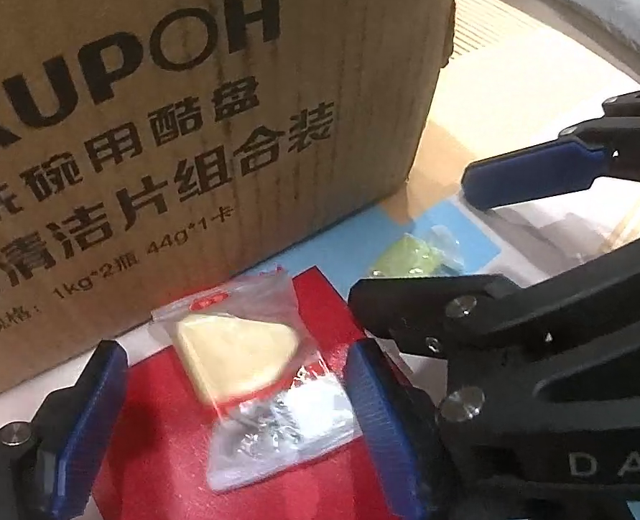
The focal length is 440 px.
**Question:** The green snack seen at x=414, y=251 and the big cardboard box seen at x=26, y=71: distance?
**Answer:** 12.3 cm

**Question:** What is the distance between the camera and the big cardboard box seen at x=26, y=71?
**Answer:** 5.3 cm

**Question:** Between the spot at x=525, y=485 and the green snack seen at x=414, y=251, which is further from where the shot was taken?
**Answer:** the green snack seen at x=414, y=251

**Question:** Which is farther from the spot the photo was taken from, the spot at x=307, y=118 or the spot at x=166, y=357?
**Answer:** the spot at x=166, y=357

